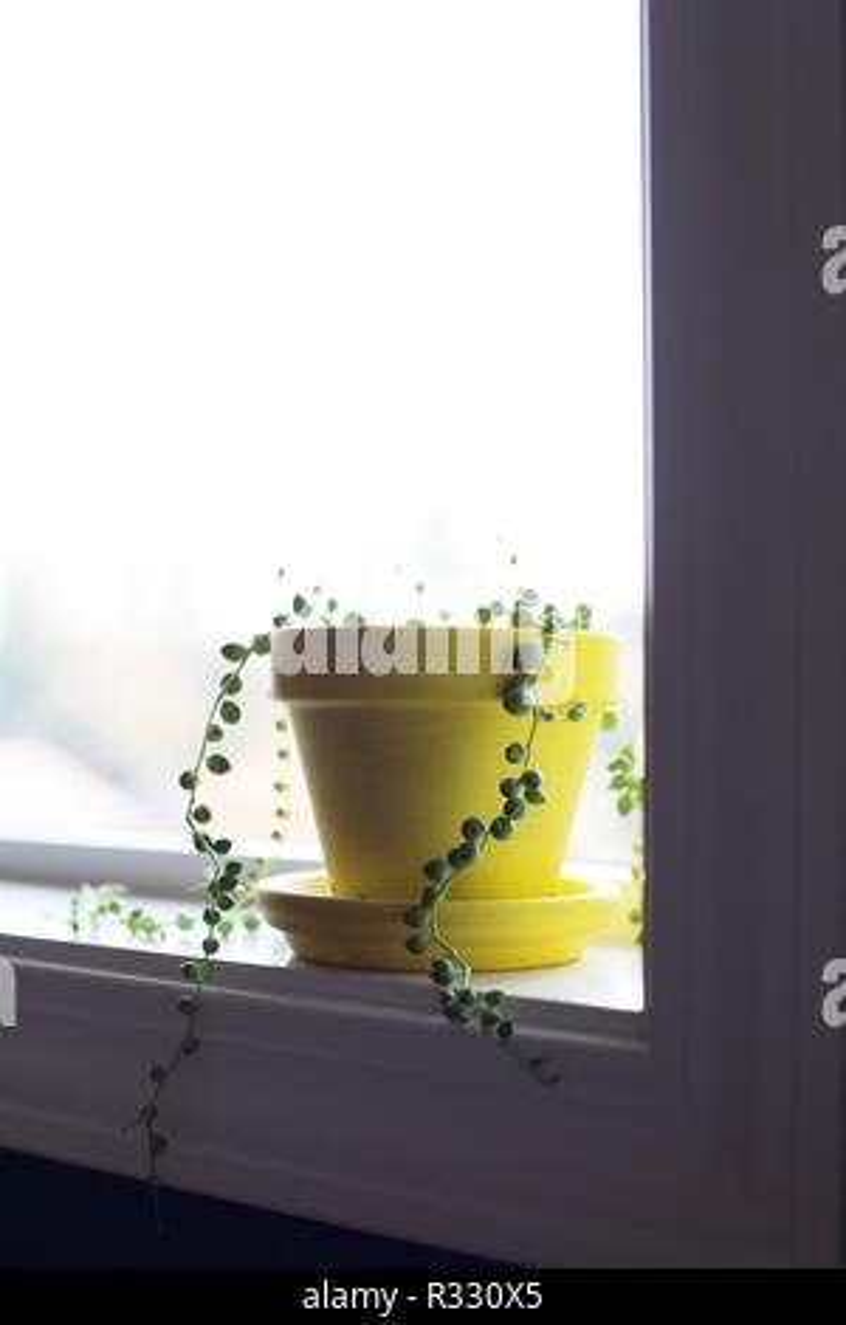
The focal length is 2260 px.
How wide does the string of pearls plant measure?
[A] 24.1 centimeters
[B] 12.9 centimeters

[A] 24.1 centimeters

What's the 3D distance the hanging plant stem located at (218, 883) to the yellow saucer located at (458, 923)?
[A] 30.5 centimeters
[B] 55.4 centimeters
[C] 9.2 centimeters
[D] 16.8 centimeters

[C] 9.2 centimeters

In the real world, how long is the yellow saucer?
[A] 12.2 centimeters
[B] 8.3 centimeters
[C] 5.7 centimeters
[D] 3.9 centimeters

[A] 12.2 centimeters

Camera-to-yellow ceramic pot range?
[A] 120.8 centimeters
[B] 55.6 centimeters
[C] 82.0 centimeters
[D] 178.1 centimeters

[C] 82.0 centimeters

